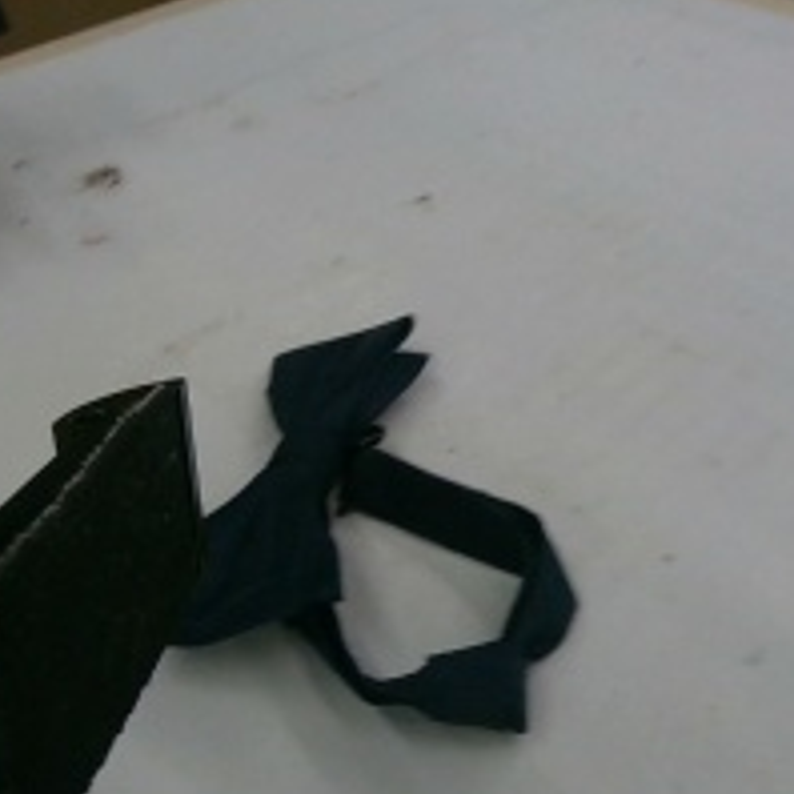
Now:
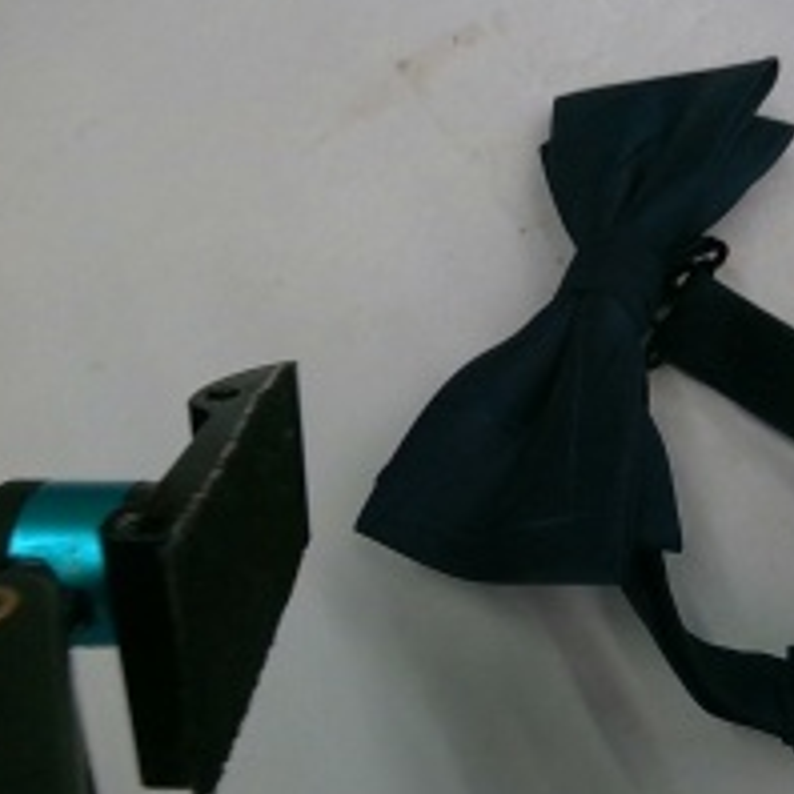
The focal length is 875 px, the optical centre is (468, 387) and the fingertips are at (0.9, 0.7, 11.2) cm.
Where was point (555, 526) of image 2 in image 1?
[257, 599]
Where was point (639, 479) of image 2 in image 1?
[319, 565]
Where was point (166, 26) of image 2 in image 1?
out of view
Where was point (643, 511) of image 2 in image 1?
[318, 580]
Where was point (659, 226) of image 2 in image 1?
[334, 418]
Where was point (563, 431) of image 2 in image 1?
[264, 540]
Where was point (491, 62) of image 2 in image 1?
[232, 340]
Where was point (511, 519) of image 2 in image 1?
[228, 591]
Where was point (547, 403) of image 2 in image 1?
[257, 529]
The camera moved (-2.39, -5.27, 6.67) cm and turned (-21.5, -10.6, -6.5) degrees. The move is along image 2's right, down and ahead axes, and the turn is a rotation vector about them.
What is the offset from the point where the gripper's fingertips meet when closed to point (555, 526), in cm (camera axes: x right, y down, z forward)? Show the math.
Same point in image 1: (257, 599)
Lens distortion: small
With the camera's turn undone = (257, 599) rotated by (21.5, 10.6, 6.5) degrees = (423, 249)
Shift in y = 249 − 526 = -277 px
Pixels from centre = 249 − 387 = -138 px
Depth = (focal length × move down − pixels from centre × move ahead) ÷ shift = (875 × (-5.27) − (-138) × 6.67) ÷ (-277) = (-4611.25 − (-920.46)) ÷ (-277) = -3690.79 ÷ (-277) = 13.3 cm
Right of the camera = (x − centre x) × depth ÷ focal length = (555 − 468) × 13.3 ÷ 875 = 1.3 cm
Down from the camera = (y − centre y) × depth ÷ focal length = (526 − 387) × 13.3 ÷ 875 = 2.1 cm
Offset = (right, down, depth) − fingertips = (1.3, 2.1, 13.3) − (0.9, 0.7, 11.2) = (0.4, 1.4, 2.1) cm
Would closing now pinch that exact spot? no
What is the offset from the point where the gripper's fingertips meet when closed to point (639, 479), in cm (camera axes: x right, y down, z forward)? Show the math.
Same point in image 1: (319, 565)
Lens distortion: small
With the camera's turn undone = (319, 565) rotated by (21.5, 10.6, 6.5) degrees = (484, 224)
Shift in y = 224 − 479 = -255 px
Pixels from centre = 224 − 387 = -163 px
Depth = (focal length × move down − pixels from centre × move ahead) ÷ shift = (875 × (-5.27) − (-163) × 6.67) ÷ (-255) = (-4611.25 − (-1087.21)) ÷ (-255) = -3524.04 ÷ (-255) = 13.8 cm
Right of the camera = (x − centre x) × depth ÷ focal length = (639 − 468) × 13.8 ÷ 875 = 2.7 cm
Down from the camera = (y − centre y) × depth ÷ focal length = (479 − 387) × 13.8 ÷ 875 = 1.5 cm
Offset = (right, down, depth) − fingertips = (2.7, 1.5, 13.8) − (0.9, 0.7, 11.2) = (1.8, 0.8, 2.6) cm
Would closing now pinch that exact spot? no
